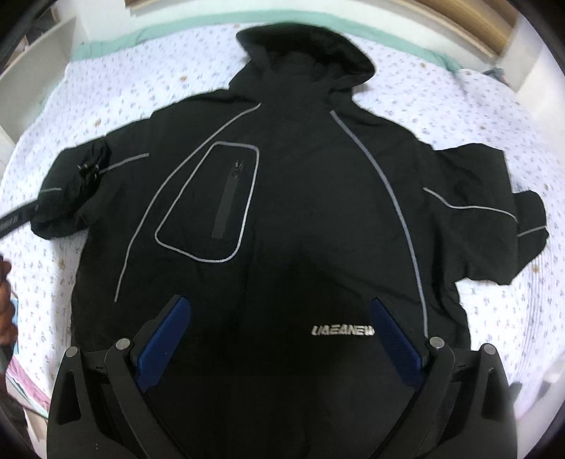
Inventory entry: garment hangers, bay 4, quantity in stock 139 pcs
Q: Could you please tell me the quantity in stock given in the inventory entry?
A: 139 pcs
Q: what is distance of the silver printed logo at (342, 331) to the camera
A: That's 19.8 centimetres.
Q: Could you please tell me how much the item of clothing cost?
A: I can't tell its price from the photo.
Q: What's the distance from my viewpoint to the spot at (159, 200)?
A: 24.3 centimetres from the camera.
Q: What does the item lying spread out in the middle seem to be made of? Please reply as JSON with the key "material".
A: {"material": "fabric"}
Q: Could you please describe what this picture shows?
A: A black garment with light piping lies spread out on a white surface with a small dark pattern, with two dark gripper fingers with blue pads reaching in from the bottom edge.
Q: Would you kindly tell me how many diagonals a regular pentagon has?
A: A regular pentagon has five diagonals.
